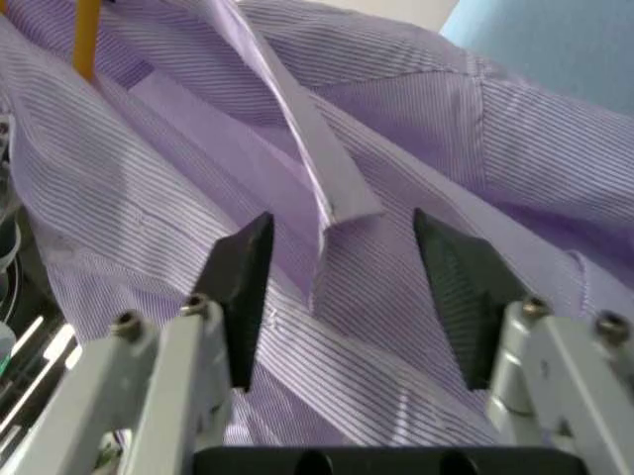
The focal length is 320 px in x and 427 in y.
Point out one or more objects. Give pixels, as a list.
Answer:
- shirt [417, 147]

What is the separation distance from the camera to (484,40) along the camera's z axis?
472 mm
